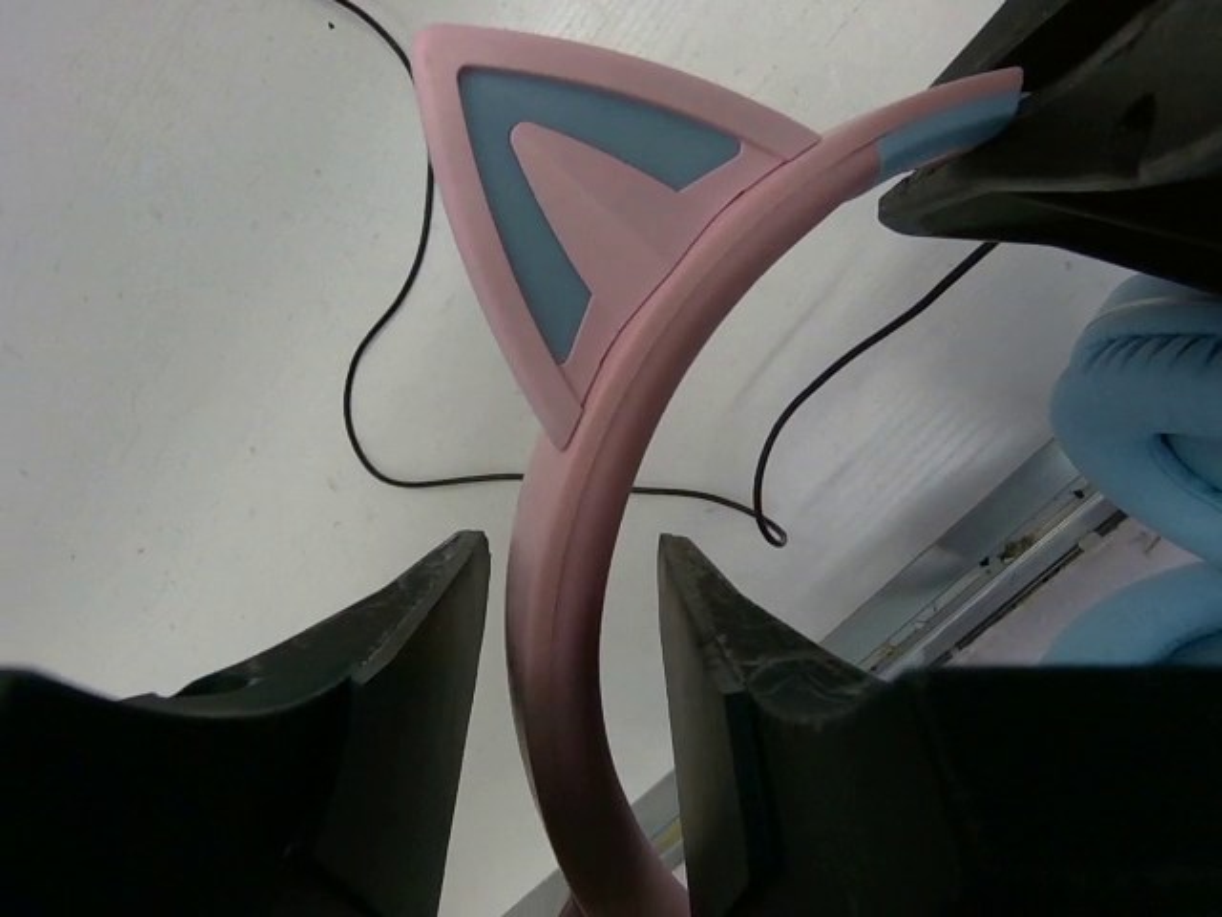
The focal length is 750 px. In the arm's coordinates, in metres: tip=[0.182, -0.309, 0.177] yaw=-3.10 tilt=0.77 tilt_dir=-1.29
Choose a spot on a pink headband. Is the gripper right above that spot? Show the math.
Pink headband: at (594, 440)
Going straight down, the gripper lands at: (569, 550)
Error right in the image ≈ 0.016 m
Error up in the image ≈ 0.027 m
Image right, in the arm's axes = (cos(yaw), sin(yaw)) = (cos(-3.10), sin(-3.10)) = (-0.999, -0.042)
Image up, in the arm's axes = (-sin(yaw), cos(yaw)) = (0.042, -0.999)
Move = error right × image right + error up × image up = 0.016 × (-0.999, -0.042) + 0.027 × (0.042, -0.999) = (-0.015, -0.028) m
Target = tip + move = (0.182, -0.309) + (-0.015, -0.028) = (0.167, -0.337) m
Length of the move = √((-0.015)² + (-0.028)²) = 0.032 m
Lined up (within 0.02 m)? 0.032 ≥ 0.02, so no
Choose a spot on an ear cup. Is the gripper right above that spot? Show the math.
Ear cup: at (1146, 409)
Going straight down, the gripper lands at: (569, 550)
Error right in the image ≈ 0.104 m
Error up in the image ≈ 0.029 m
Image right, in the arm's axes = (cos(yaw), sin(yaw)) = (cos(-3.10), sin(-3.10)) = (-0.999, -0.042)
Image up, in the arm's axes = (-sin(yaw), cos(yaw)) = (0.042, -0.999)
Move = error right × image right + error up × image up = 0.104 × (-0.999, -0.042) + 0.029 × (0.042, -0.999) = (-0.103, -0.033) m
Target = tip + move = (0.182, -0.309) + (-0.103, -0.033) = (0.079, -0.342) m
Length of the move = √((-0.103)² + (-0.033)²) = 0.108 m
Lined up (within 0.02 m)? 0.108 ≥ 0.02, so no
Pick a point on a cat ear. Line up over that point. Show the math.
Cat ear: at (556, 213)
Going straight down, the gripper lands at: (569, 550)
Error right in the image ≈ 0.011 m
Error up in the image ≈ 0.057 m
Image right, in the arm's axes = (cos(yaw), sin(yaw)) = (cos(-3.10), sin(-3.10)) = (-0.999, -0.042)
Image up, in the arm's axes = (-sin(yaw), cos(yaw)) = (0.042, -0.999)
Move = error right × image right + error up × image up = 0.011 × (-0.999, -0.042) + 0.057 × (0.042, -0.999) = (-0.009, -0.057) m
Target = tip + move = (0.182, -0.309) + (-0.009, -0.057) = (0.173, -0.366) m
Length of the move = √((-0.009)² + (-0.057)²) = 0.058 m
Lined up already (within 0.02 m)? 0.058 ≥ 0.02, so no
